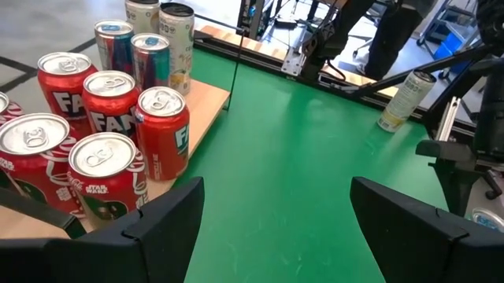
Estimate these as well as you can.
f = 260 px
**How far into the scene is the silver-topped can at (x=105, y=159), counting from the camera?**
About 22.7cm

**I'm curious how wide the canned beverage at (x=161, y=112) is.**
About 5.8cm

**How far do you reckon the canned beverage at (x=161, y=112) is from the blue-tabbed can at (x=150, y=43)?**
About 14.1cm

